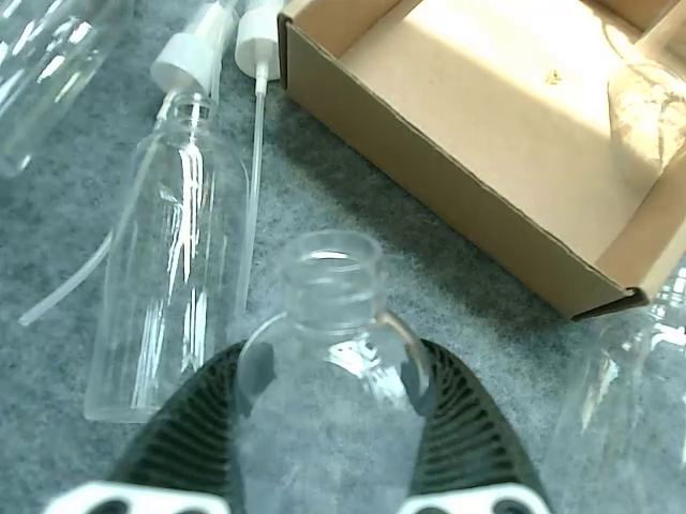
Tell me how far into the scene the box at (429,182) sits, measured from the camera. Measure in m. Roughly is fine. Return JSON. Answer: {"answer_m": 0.18}
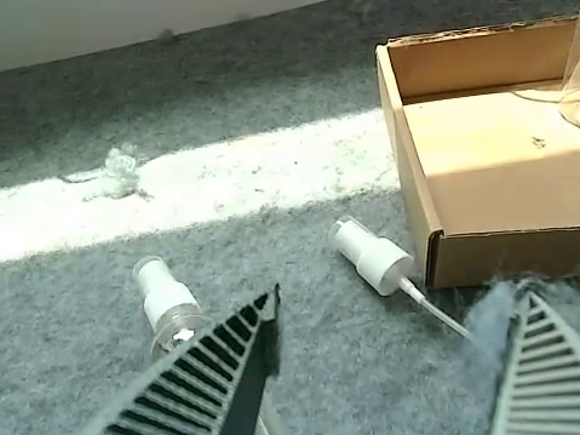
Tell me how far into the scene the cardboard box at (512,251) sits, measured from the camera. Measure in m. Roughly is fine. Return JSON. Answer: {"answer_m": 0.24}
